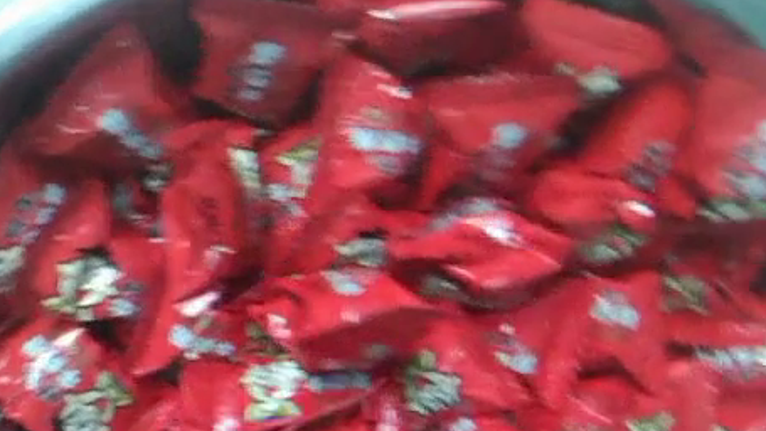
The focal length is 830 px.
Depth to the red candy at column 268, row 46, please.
151 mm
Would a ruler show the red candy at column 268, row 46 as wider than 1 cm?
yes
